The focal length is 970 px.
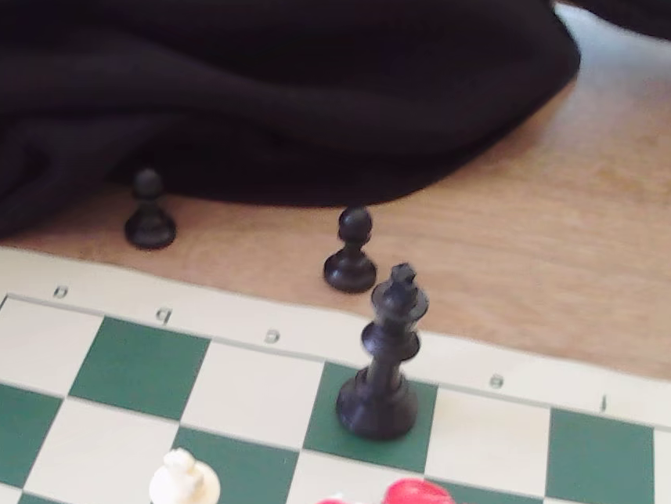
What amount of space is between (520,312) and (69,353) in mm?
154

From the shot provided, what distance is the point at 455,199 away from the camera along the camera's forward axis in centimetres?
37.7

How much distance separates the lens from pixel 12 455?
26.6cm

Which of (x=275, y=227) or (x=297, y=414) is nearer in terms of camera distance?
(x=297, y=414)

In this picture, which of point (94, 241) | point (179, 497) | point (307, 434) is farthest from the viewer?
point (94, 241)

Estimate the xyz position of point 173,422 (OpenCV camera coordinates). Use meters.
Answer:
(-0.048, 0.051, 0.283)

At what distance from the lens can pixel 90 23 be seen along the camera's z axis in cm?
29.5

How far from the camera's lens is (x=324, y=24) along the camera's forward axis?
31.5 cm

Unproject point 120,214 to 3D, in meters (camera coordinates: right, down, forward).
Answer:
(-0.079, -0.014, 0.350)

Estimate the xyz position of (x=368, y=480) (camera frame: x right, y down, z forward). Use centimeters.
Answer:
(1.0, 6.6, 27.4)

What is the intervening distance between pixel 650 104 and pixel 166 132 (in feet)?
0.832

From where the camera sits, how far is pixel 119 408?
0.932ft

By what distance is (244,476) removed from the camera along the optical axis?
271 mm

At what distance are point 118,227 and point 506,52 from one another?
6.30 inches

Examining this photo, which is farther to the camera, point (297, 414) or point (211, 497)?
point (297, 414)

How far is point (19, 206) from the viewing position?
32.5 centimetres

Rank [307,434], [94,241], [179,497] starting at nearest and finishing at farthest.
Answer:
[179,497]
[307,434]
[94,241]

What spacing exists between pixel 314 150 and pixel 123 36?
0.084m

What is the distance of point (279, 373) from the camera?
0.988 feet

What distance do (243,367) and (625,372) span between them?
129 mm

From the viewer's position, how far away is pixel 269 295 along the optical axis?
32.8 centimetres

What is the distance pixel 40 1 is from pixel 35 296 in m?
0.100

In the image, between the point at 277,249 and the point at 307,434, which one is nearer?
the point at 307,434
